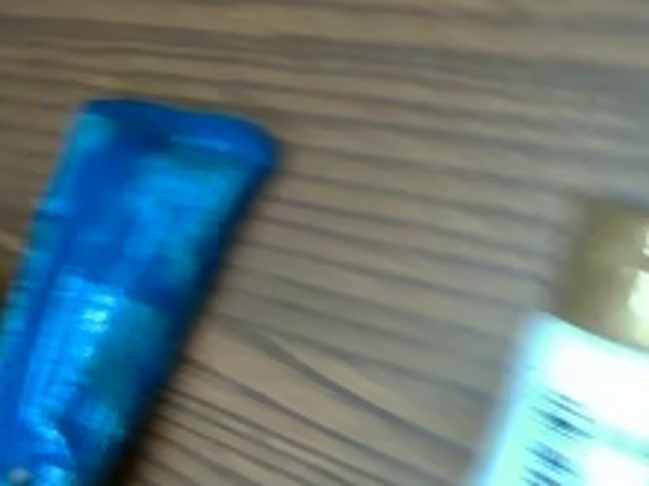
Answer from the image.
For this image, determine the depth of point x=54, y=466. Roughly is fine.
0.24m.
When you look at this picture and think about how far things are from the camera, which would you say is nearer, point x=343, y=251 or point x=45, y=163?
Point x=343, y=251.
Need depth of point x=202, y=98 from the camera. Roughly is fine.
0.28m.
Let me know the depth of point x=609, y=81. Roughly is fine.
0.23m.
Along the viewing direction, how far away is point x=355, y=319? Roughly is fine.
0.25m.
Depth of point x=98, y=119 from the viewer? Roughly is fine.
0.27m.
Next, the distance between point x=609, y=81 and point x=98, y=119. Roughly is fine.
0.14m.
